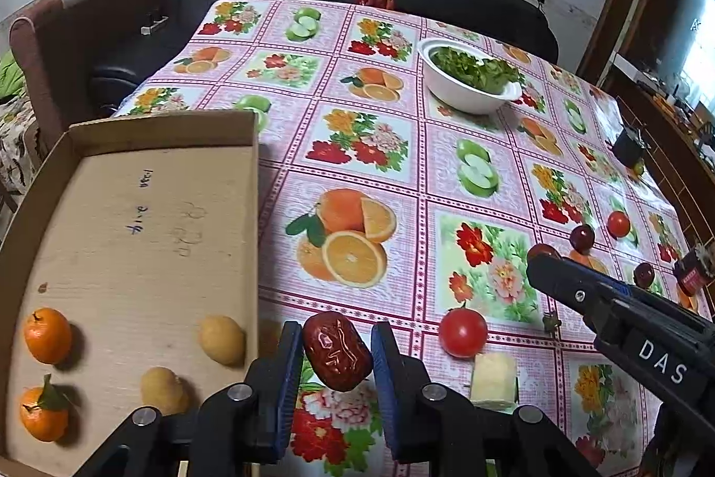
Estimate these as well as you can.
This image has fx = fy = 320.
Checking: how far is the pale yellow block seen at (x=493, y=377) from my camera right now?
16.0 centimetres

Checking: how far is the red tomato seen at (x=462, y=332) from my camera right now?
17.8 centimetres

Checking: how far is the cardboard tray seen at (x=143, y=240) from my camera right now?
20.8 centimetres

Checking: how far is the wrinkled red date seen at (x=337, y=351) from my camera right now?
11.1 centimetres

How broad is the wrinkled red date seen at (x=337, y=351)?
2.1 centimetres

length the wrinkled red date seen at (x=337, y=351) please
3.1 centimetres

